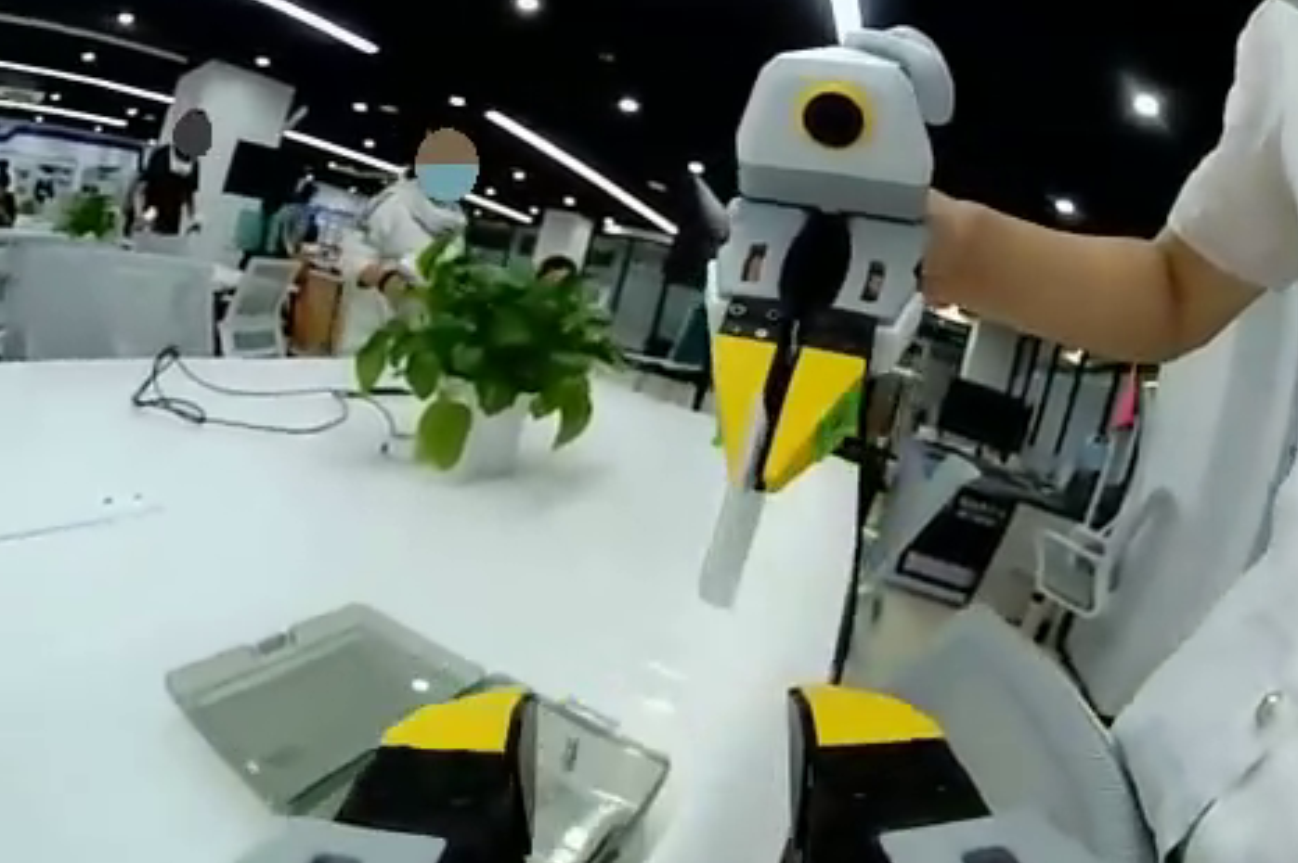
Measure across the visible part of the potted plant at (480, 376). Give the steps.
Actual span ≈ 27.0 cm
Endpoints: (424, 463), (543, 281)
Span in the image = sqrt((543 - 424)^2 + (463 - 281)^2) = 217 px
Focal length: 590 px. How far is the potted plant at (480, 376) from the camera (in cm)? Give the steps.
Depth = focal length * actual span / span in the image = 590 * 27.0 / 217 = 73.4 cm
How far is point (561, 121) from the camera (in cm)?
466.9
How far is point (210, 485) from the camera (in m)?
0.471
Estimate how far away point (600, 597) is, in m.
0.535
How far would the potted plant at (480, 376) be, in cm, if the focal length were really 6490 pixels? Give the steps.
Depth = focal length * actual span / span in the image = 6490 * 27.0 / 217 = 807.5 cm
